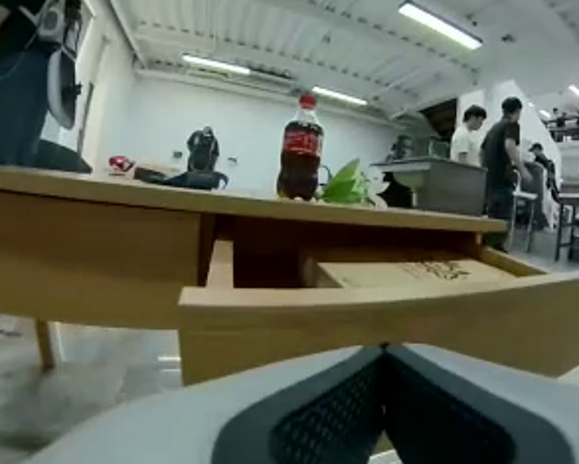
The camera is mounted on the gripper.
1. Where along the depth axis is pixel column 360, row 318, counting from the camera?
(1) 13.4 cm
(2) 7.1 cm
1
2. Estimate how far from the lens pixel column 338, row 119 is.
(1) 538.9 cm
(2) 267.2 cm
1
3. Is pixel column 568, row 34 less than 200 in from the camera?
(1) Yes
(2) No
1
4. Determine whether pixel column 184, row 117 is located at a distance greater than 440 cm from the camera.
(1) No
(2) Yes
2
